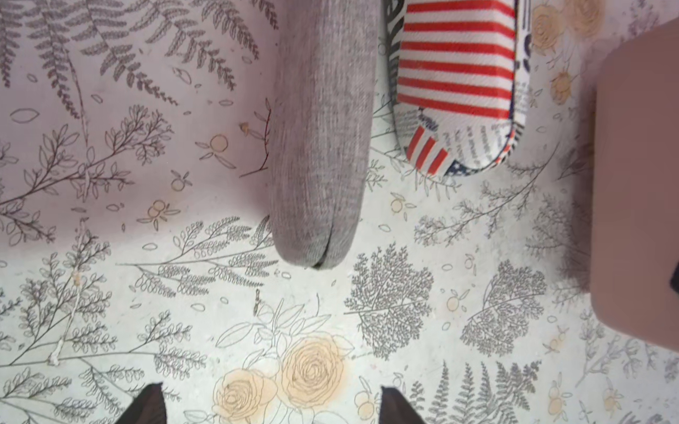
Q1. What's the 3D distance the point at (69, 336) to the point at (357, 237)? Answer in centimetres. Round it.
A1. 15 centimetres.

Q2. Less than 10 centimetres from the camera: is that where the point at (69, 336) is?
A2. No.

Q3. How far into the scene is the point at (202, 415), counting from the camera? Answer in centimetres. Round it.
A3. 18 centimetres.

